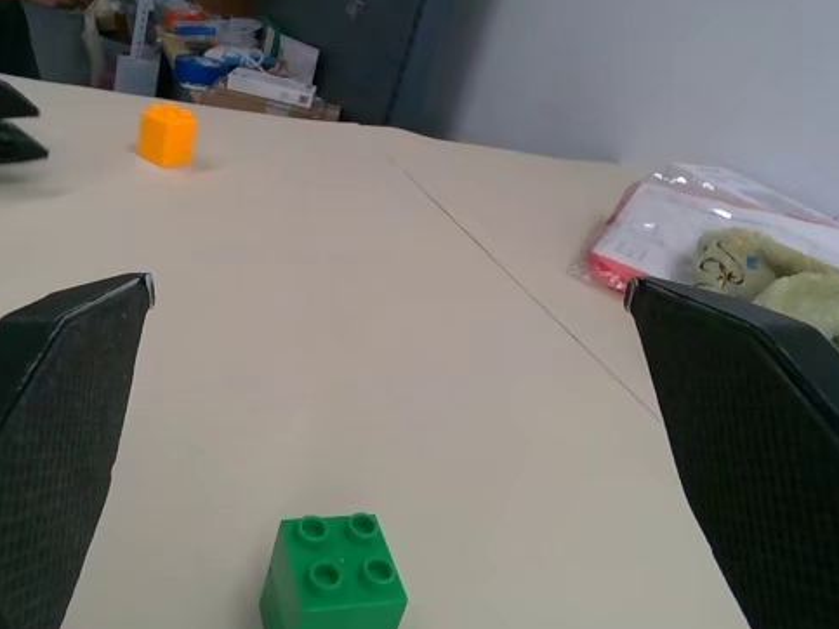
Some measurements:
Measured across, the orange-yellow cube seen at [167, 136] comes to 1.6in.
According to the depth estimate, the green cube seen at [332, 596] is 7.4in from the camera.
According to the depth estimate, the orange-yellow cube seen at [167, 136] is 20.5in from the camera.
